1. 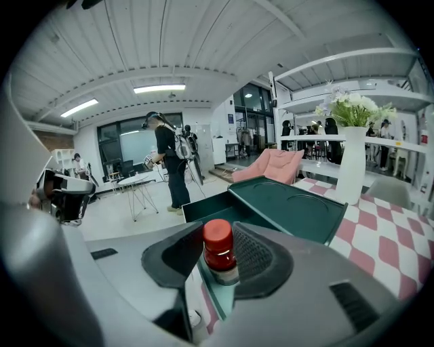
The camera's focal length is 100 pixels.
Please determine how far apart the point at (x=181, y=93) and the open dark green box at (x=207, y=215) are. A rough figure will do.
approximately 3.9 metres

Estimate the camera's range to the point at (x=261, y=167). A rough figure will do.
approximately 1.4 metres

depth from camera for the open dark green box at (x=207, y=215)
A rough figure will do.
approximately 0.3 metres

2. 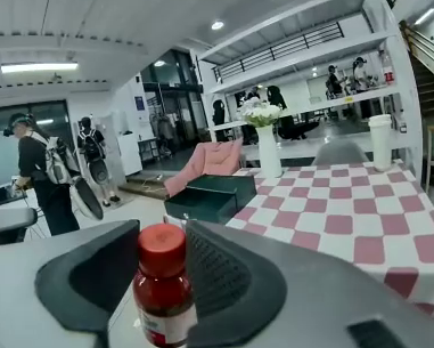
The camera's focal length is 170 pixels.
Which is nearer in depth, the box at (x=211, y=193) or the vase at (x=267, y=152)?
the box

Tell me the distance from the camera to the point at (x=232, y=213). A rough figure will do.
approximately 0.6 metres

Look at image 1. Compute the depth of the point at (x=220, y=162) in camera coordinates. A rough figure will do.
approximately 4.2 metres

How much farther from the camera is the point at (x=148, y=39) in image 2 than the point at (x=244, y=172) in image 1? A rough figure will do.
1.0 metres

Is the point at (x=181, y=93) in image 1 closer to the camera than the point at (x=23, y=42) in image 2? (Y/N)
N

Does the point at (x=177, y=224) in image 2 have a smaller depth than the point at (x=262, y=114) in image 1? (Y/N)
Y

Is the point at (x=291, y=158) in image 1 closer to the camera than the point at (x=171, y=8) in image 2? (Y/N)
Y

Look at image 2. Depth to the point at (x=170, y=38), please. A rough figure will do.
approximately 2.3 metres

